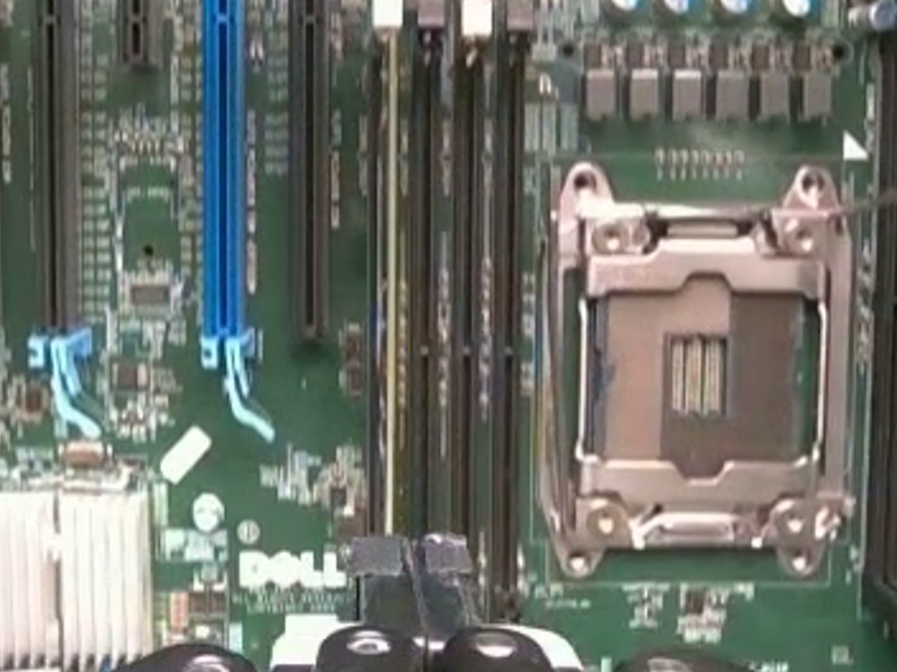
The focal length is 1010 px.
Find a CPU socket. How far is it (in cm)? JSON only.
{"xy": [694, 324], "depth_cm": 24.5}
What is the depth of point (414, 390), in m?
0.25
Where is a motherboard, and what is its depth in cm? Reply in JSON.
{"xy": [416, 141], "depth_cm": 24.3}
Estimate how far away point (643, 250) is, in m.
0.24
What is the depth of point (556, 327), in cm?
24.3
